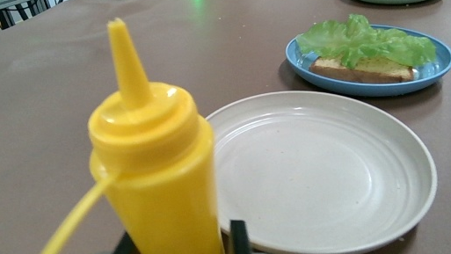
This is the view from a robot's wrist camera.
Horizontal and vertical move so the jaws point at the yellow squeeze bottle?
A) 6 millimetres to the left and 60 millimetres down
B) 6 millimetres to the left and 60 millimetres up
B)
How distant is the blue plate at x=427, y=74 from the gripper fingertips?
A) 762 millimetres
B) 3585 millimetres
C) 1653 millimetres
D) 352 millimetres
D)
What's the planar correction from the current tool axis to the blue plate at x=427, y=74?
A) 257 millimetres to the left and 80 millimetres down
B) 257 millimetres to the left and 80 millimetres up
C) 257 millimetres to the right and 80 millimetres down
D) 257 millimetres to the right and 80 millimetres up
D)
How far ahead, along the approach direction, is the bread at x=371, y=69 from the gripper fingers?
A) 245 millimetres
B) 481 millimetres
A)
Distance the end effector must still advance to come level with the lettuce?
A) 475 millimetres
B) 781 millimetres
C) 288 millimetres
C)
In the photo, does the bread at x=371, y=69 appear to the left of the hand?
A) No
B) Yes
A)
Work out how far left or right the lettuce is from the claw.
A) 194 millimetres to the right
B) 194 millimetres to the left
A)
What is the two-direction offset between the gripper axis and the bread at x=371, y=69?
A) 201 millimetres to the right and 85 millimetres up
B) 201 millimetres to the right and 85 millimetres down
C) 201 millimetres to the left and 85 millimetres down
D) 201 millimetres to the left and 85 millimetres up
A)
